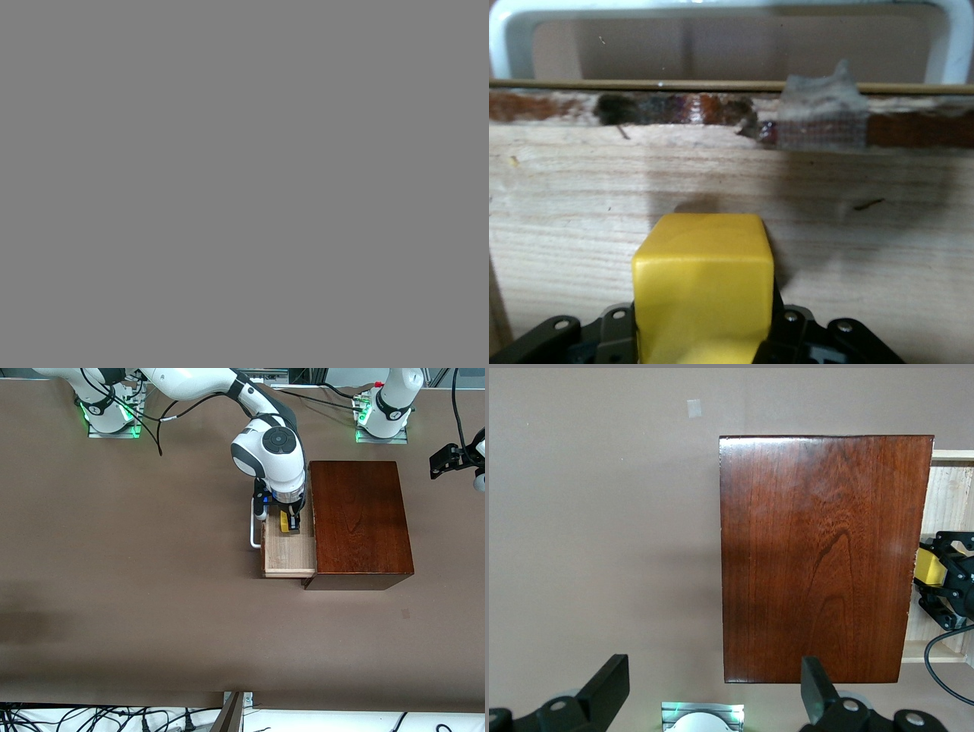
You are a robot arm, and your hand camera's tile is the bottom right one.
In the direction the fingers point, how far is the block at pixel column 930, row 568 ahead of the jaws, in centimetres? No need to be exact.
roughly 26 centimetres
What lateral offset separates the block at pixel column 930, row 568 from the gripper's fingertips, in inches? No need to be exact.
right: 11 inches
